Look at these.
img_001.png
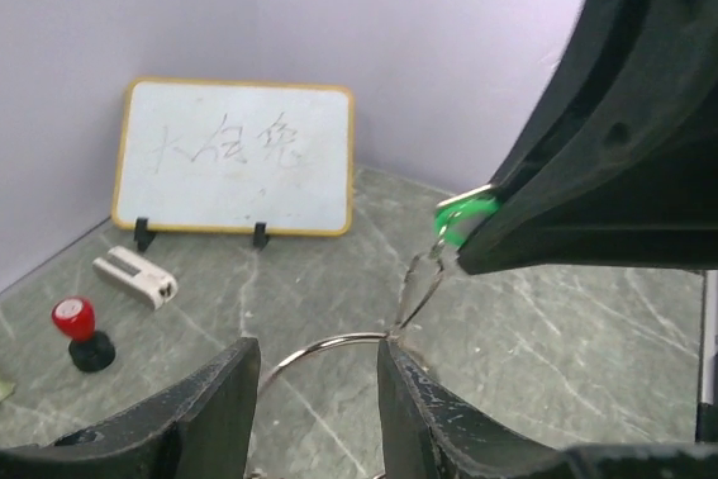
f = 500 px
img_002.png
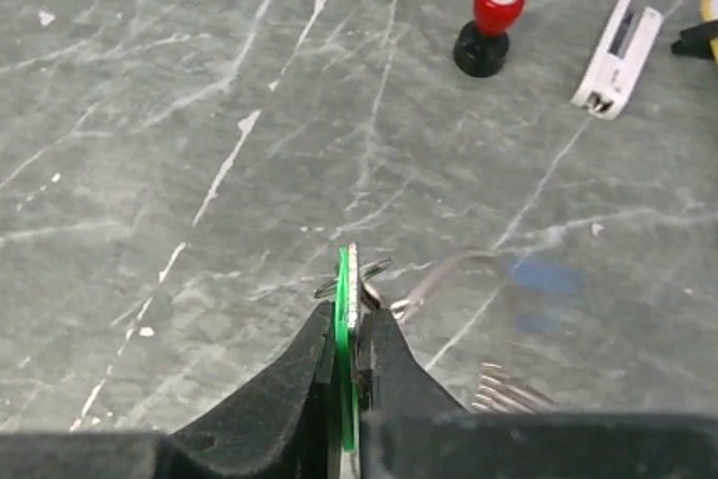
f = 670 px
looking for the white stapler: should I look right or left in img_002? Right.
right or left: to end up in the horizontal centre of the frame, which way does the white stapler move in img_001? Right.
